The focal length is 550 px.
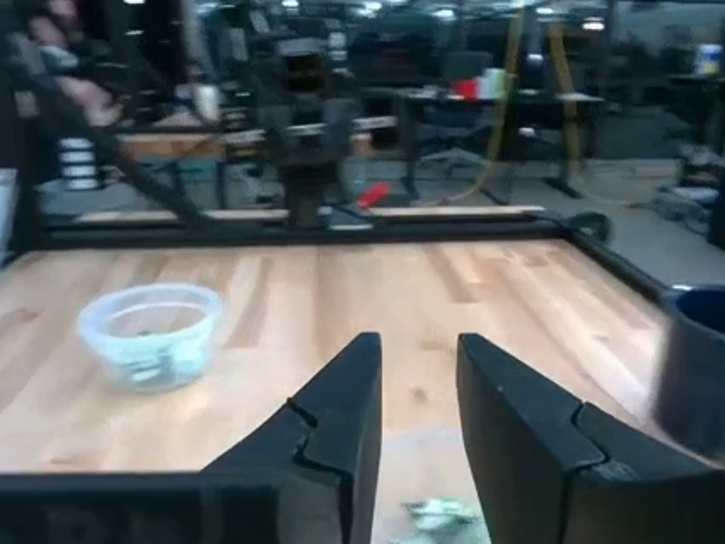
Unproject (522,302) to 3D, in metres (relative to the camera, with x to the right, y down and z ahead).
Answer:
(0.170, 0.032, 0.584)

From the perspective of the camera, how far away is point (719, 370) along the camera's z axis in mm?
333

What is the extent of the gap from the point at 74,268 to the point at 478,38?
389.9cm

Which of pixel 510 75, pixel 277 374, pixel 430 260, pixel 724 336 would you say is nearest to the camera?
pixel 724 336

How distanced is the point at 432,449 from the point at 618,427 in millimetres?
313

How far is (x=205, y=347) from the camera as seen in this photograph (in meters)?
0.45

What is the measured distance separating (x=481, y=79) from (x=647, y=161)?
172.9 cm

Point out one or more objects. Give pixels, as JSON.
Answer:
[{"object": "round tub", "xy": [150, 333]}]

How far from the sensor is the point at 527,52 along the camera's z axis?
145.07 inches

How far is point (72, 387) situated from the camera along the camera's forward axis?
1.425ft

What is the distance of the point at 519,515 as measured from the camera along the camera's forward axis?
0.08m

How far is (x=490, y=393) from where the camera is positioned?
8.5 cm

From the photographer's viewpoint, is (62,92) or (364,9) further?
(364,9)

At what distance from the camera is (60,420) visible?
15.54 inches

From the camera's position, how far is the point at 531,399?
7.7 cm

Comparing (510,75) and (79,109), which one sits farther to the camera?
(510,75)

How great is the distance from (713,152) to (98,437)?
164.47 inches

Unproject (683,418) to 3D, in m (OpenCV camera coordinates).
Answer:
(0.213, 0.098, 0.361)
